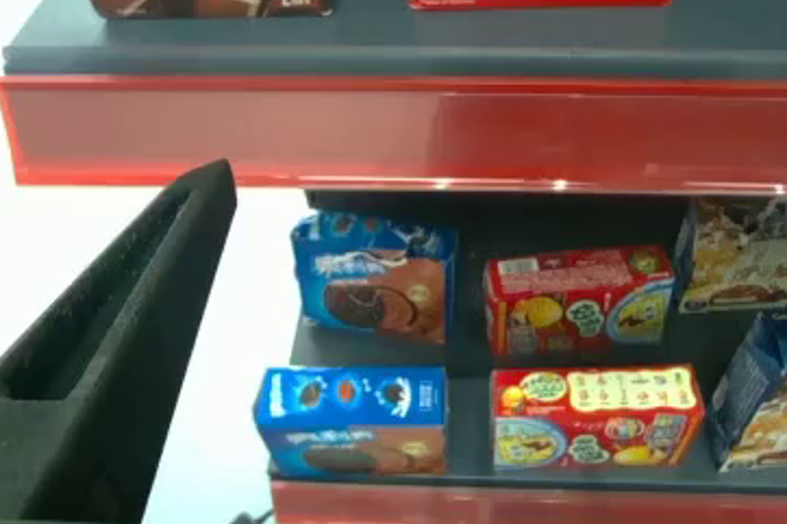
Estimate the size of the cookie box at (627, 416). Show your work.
True span: about 14.4 cm
Opposite edges: (494, 420), (701, 415)
Span in the image = sqrt((701 - 494)^2 + (420 - 415)^2) = 207 px
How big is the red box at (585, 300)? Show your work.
True span: about 14.4 cm
Opposite edges: (485, 307), (671, 294)
Span in the image = sqrt((671 - 485)^2 + (307 - 294)^2) = 186 px
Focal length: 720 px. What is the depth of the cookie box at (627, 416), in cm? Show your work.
Depth = focal length * true span / span in the image = 720 * 14.4 / 207 = 50.1 cm
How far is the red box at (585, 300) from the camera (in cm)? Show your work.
Depth = focal length * true span / span in the image = 720 * 14.4 / 186 = 55.7 cm
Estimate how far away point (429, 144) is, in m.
0.26
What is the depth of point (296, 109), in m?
0.25
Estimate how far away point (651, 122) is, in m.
0.25
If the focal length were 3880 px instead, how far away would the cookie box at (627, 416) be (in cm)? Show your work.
Depth = focal length * true span / span in the image = 3880 * 14.4 / 207 = 269.9 cm
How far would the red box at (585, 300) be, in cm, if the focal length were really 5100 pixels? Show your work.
Depth = focal length * true span / span in the image = 5100 * 14.4 / 186 = 394.8 cm
